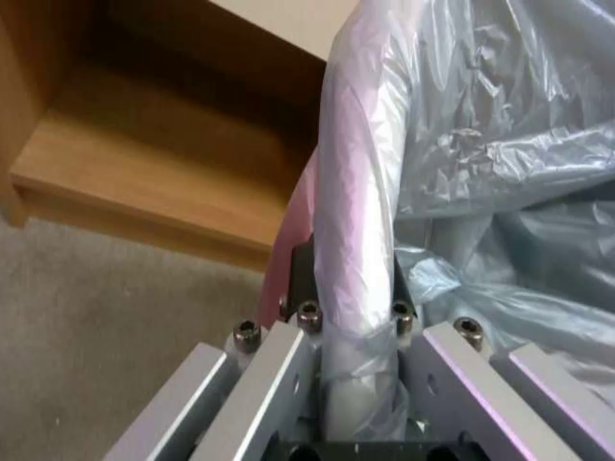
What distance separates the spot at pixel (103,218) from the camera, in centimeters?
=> 37.8
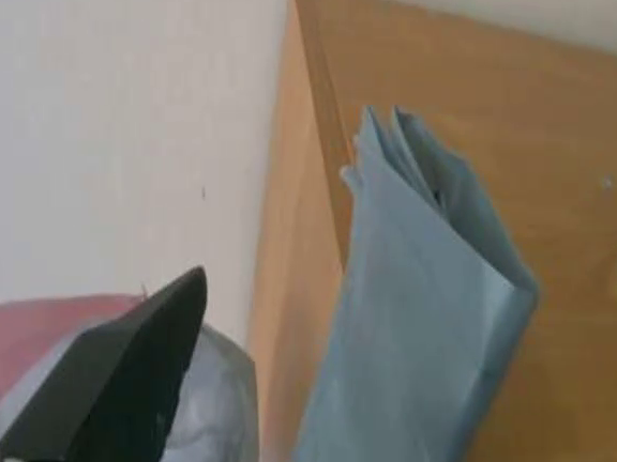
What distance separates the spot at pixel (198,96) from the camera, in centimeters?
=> 38.0
